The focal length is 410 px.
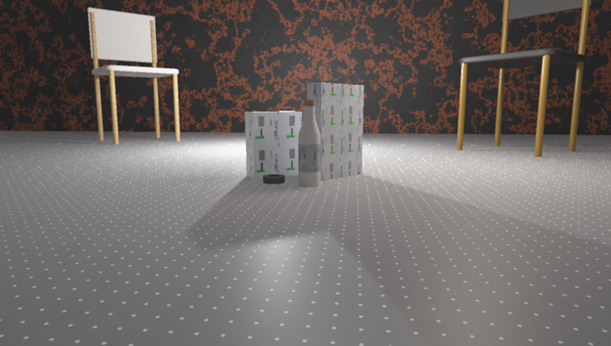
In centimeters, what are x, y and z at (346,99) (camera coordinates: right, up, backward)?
(12.2, 22.0, -124.2)

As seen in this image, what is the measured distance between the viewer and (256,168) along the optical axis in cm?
123.5

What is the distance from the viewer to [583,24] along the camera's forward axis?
1.955m

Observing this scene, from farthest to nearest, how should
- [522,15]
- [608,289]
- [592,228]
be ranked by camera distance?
[522,15] > [592,228] > [608,289]

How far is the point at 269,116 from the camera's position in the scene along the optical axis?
48.55 inches

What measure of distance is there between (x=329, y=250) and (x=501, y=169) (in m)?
1.068

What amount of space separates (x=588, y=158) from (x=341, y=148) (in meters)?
1.215

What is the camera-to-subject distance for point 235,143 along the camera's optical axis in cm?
250.4

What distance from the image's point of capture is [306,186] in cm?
110.5

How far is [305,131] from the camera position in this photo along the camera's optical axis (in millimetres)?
1087

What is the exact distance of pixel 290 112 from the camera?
126.4cm

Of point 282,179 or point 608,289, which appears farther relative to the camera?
point 282,179

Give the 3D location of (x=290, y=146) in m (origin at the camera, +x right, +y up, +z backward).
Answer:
(-0.048, 0.081, -1.278)

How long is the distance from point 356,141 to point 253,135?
32.2 cm

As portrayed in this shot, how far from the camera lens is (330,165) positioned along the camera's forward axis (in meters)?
1.224

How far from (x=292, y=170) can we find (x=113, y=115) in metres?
1.626
